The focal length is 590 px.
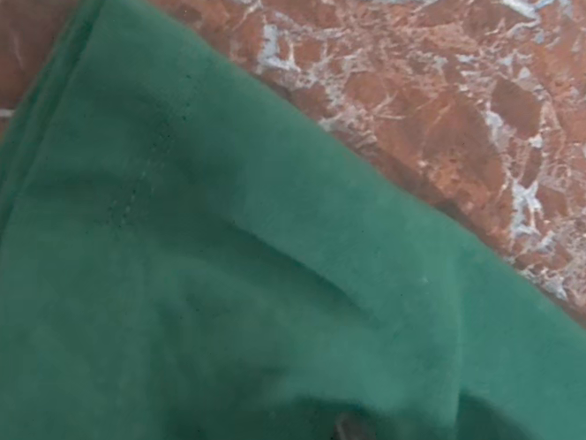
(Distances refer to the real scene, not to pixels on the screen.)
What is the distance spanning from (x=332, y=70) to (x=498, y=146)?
0.059 m

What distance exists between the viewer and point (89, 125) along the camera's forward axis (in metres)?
0.109

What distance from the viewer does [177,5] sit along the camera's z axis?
0.407ft

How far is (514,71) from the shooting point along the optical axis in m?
0.181

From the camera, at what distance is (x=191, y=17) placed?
0.413ft

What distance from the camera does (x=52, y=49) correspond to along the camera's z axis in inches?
4.24

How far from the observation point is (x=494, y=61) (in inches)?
6.94

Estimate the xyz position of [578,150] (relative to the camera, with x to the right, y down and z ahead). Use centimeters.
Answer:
(8.5, -2.2, 19.6)

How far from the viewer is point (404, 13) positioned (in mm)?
158

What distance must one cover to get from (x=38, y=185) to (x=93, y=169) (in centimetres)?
1.1

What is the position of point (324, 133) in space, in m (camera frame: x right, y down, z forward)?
(0.006, -0.019, 0.137)

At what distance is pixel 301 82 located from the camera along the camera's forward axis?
0.466ft

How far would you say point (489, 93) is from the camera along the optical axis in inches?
6.91

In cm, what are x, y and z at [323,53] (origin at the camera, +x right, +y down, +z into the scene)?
(0.7, -3.9, 14.5)
